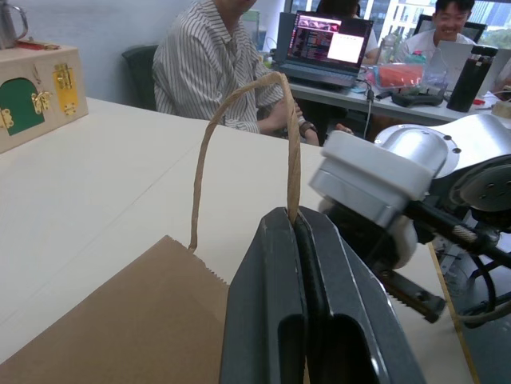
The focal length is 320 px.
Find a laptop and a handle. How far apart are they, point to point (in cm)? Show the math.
Laptop: at (327, 46), depth ≈ 123.1 cm
Handle: at (295, 162), depth ≈ 9.2 cm
Difference across the image ≈ 63.8 cm
Depth difference = 123.1 - 9.2 = 113.9 cm
Total distance = √(difference across the image² + depth difference²) = √(63.8² + 113.9²) = 130.6 cm
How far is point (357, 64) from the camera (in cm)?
120.5
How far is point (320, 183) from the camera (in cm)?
15.3
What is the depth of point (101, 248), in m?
0.383
